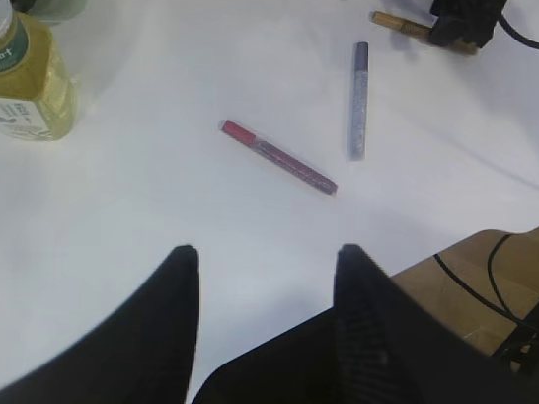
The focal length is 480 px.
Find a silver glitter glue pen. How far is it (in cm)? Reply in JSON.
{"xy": [360, 80], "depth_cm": 51.8}
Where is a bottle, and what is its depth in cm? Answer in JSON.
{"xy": [9, 77], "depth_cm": 30.7}
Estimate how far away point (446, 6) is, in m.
0.488
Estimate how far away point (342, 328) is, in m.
0.110
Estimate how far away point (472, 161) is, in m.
0.538
